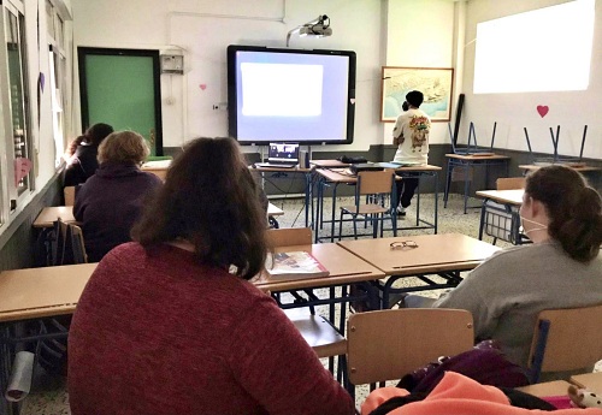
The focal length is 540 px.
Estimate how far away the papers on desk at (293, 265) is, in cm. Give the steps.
Edge pixels: (265, 269), (323, 265)
True size ≈ 23.8 cm
Size in the image = √((323 - 265)² + (269 - 265)²) = 58 px
Distance from the camera = focal length · true size / size in the image = 540 · 23.8 / 58 = 221.6 cm
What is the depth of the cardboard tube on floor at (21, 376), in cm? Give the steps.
Edge pixels: (28, 351), (14, 402)
True size ≈ 16.9 cm
Size in the image = √((28 - 14)² + (402 - 351)²) = 53 px
Distance from the camera = focal length · true size / size in the image = 540 · 16.9 / 53 = 172.2 cm
